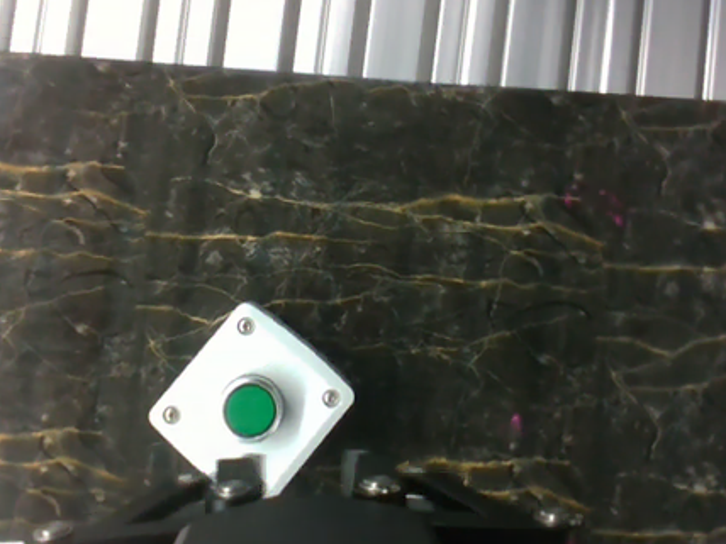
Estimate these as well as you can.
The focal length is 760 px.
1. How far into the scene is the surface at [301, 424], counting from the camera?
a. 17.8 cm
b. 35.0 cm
b.
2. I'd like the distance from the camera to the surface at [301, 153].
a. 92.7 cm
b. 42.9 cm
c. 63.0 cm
b.
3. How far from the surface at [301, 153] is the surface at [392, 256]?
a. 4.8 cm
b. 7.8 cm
b.
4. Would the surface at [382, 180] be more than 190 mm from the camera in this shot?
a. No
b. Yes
b.
